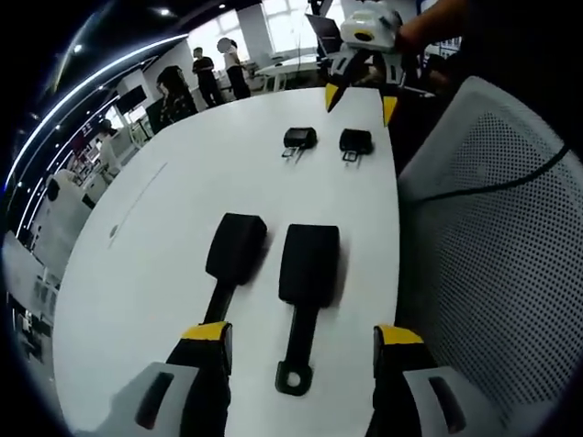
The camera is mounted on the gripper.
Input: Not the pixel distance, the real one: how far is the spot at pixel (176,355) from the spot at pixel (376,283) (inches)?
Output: 7
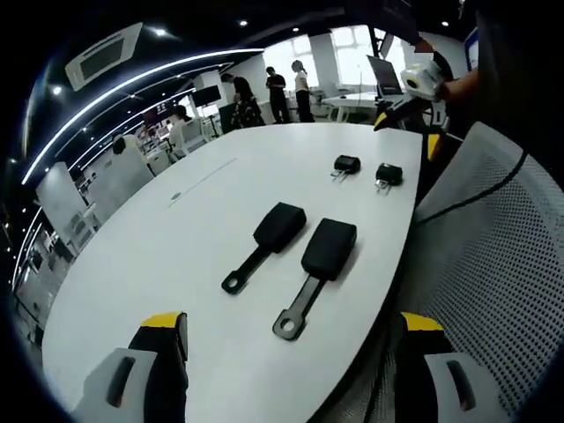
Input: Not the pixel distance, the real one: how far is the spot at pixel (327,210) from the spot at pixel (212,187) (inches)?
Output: 13
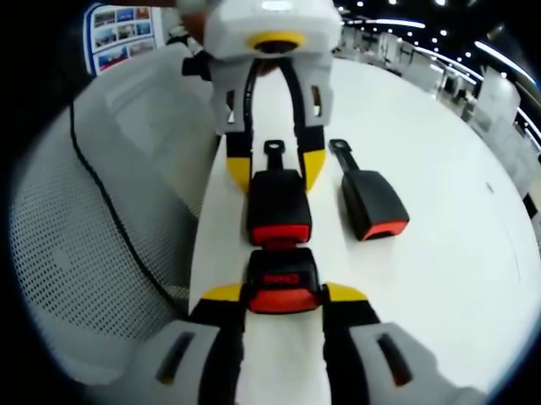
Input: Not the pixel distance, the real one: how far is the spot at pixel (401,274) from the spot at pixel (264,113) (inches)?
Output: 13
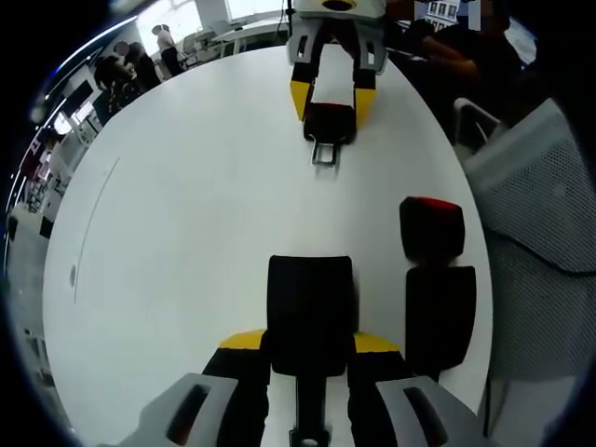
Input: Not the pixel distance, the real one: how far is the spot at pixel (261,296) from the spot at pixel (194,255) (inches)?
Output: 3
